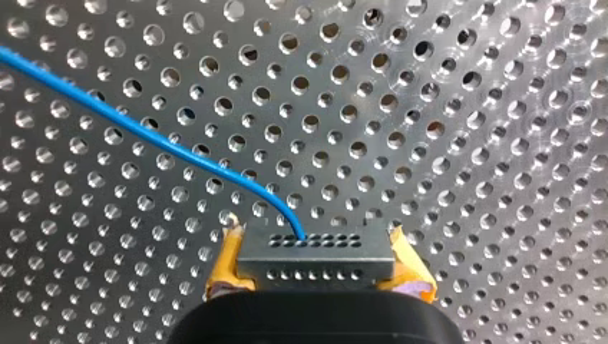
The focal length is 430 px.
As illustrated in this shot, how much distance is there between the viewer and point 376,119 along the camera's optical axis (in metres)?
0.219

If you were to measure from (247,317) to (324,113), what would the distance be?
0.153 metres

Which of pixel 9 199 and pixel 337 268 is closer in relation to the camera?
pixel 337 268

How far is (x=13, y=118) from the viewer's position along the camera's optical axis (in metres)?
0.221

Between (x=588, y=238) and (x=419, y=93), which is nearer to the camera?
(x=419, y=93)

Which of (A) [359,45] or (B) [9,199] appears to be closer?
(A) [359,45]

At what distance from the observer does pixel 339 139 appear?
0.225 meters

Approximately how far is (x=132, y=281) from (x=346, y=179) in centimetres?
14.5

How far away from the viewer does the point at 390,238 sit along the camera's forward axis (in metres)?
0.126

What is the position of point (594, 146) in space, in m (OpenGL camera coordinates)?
(0.149, 0.019, -0.223)

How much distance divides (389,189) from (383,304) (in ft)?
0.533

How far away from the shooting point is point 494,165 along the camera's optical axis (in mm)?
228

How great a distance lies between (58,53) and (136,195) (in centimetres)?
8.0

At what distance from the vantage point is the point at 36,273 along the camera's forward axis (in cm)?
26.1

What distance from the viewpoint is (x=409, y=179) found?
23.2 centimetres

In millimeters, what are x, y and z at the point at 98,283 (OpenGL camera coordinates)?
(-126, -60, -264)

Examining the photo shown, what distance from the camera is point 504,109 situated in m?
0.216
